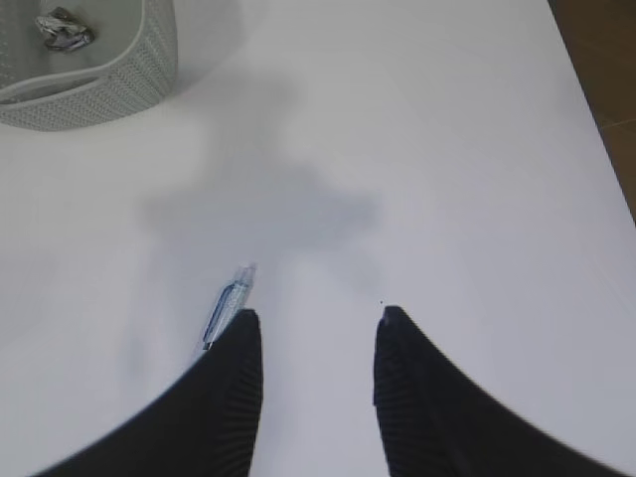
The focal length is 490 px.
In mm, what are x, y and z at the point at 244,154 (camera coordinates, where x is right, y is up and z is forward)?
(-58, 51, 378)

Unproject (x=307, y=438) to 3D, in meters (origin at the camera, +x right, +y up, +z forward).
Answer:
(-0.009, -0.152, 0.340)

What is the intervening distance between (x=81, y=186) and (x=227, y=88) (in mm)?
136

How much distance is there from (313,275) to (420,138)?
132 millimetres

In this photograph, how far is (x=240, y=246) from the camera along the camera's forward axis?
36.6 cm

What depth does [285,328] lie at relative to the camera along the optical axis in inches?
13.91

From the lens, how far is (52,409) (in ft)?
1.161

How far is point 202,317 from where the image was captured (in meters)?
0.358

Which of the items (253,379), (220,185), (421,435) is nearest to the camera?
(421,435)

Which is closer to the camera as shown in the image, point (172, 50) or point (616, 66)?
point (172, 50)

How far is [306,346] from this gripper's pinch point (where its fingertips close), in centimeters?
23.8

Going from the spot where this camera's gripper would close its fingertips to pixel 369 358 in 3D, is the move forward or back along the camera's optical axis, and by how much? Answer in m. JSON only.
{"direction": "forward", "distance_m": 0.225}

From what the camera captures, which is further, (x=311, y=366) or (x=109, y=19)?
(x=109, y=19)

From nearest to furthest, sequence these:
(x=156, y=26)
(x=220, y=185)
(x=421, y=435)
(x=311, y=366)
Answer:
(x=421, y=435)
(x=156, y=26)
(x=311, y=366)
(x=220, y=185)

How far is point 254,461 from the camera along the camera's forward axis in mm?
339

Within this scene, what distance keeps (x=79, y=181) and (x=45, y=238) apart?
51 mm

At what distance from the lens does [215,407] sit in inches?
2.99

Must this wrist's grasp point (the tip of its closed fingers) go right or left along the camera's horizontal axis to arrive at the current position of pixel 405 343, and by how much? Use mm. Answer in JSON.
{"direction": "right", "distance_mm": 18}

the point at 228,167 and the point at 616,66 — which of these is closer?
the point at 228,167

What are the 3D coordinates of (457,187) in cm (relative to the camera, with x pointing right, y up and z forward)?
(10.2, 2.4, 36.3)

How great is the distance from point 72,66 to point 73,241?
143mm

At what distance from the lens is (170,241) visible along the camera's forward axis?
1.213 ft

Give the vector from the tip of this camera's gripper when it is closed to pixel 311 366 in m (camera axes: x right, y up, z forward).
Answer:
(-0.005, -0.079, 0.227)

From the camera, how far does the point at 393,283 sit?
0.354 metres

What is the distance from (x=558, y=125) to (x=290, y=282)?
0.760ft

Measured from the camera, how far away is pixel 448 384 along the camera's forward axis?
0.083 metres

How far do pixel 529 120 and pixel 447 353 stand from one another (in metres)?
0.183
